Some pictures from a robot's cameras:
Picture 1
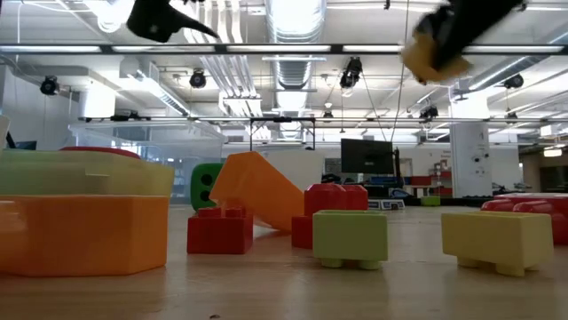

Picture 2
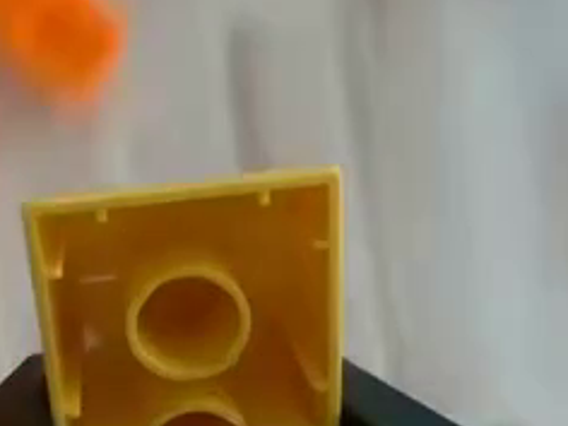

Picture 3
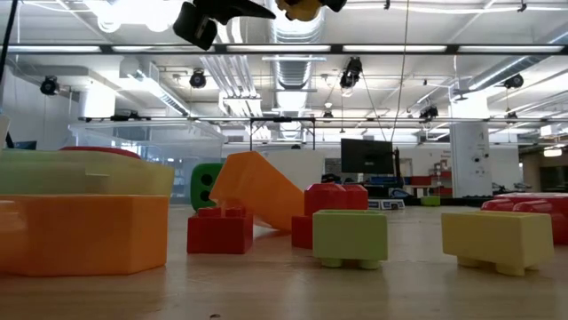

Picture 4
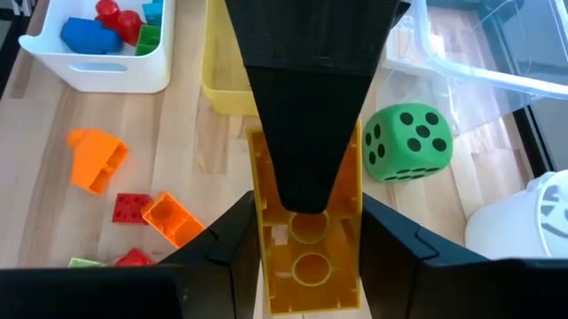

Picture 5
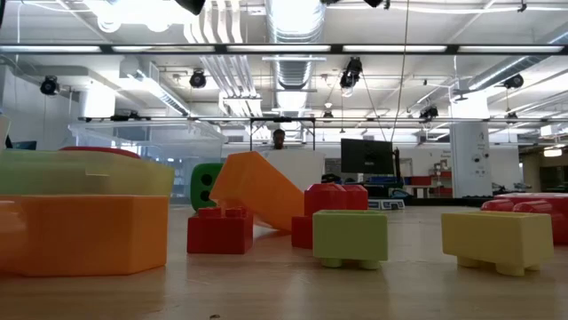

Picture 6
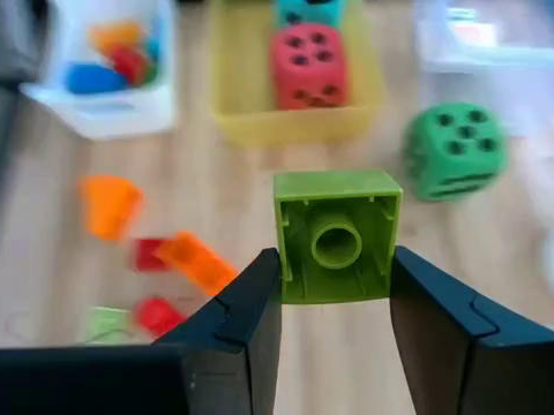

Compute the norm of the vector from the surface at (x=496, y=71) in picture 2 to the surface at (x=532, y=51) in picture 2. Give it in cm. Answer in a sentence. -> Going straight from the surface at (x=496, y=71) in picture 2 to the surface at (x=532, y=51) in picture 2 covers 1.7 cm.
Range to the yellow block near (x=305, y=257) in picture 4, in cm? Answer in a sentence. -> The camera is separated from the yellow block near (x=305, y=257) in picture 4 by 9.1 cm.
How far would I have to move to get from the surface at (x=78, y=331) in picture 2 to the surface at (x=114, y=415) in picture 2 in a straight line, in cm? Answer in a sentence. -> A string stretched from the surface at (x=78, y=331) in picture 2 to the surface at (x=114, y=415) in picture 2 would measure 1.0 cm.
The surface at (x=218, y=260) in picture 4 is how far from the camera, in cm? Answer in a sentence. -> The surface at (x=218, y=260) in picture 4 sits 6.0 cm from the camera.
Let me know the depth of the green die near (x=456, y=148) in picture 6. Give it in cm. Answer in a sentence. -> The green die near (x=456, y=148) in picture 6 lies at roughly 35.1 cm from the camera.
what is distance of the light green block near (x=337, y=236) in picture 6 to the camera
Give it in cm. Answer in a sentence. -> Along the camera's viewing axis, the light green block near (x=337, y=236) in picture 6 is 10.9 cm out.
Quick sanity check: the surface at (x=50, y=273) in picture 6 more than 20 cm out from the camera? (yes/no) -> yes
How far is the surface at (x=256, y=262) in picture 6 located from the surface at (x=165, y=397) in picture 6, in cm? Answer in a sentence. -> Going straight from the surface at (x=256, y=262) in picture 6 to the surface at (x=165, y=397) in picture 6 covers 6.1 cm.
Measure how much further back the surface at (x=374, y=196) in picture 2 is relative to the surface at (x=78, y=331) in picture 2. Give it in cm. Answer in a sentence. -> The depth gap between the surface at (x=78, y=331) in picture 2 and the farther surface at (x=374, y=196) in picture 2 is 20.4 cm.
